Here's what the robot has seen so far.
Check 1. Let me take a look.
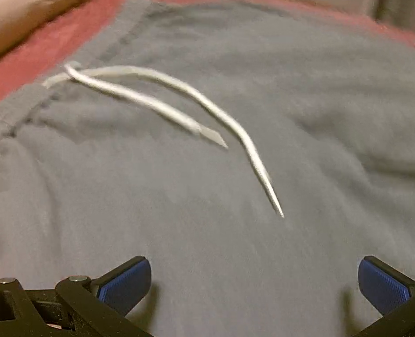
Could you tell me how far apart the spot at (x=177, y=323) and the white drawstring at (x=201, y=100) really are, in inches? 7.0 inches
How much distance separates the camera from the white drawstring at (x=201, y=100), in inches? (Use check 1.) 10.7 inches
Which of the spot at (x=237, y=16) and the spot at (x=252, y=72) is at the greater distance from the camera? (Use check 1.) the spot at (x=237, y=16)
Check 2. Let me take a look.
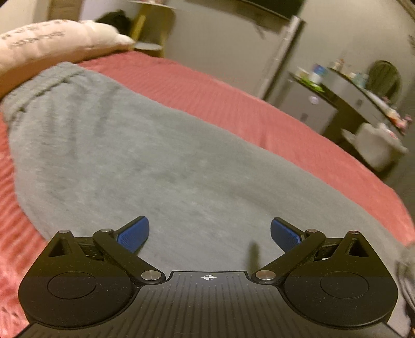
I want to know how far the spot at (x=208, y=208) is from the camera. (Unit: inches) 7.6 inches
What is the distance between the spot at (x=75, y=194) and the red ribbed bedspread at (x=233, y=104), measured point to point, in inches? 16.4 inches
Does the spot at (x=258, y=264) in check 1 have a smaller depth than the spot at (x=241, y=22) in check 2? yep
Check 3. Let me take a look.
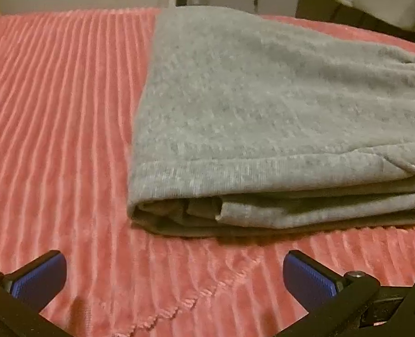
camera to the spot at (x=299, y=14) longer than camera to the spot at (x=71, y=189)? yep
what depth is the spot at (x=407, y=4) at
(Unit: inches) 45.4 inches
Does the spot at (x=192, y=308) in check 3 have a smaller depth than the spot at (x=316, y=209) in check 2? yep
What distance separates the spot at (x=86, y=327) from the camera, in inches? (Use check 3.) 6.7 inches
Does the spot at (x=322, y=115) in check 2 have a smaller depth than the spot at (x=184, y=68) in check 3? nope
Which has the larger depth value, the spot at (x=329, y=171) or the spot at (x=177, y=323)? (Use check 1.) the spot at (x=329, y=171)
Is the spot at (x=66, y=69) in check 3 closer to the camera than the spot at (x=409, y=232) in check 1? nope
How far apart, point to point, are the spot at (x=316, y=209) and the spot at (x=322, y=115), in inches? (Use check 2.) 53.1 inches
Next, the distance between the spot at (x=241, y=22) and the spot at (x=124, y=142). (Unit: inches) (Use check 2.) 71.7 inches
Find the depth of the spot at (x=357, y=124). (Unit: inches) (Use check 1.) 10.4 inches
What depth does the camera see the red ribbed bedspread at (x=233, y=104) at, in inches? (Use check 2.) 18.3 inches
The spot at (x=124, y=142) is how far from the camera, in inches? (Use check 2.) 8.0 inches
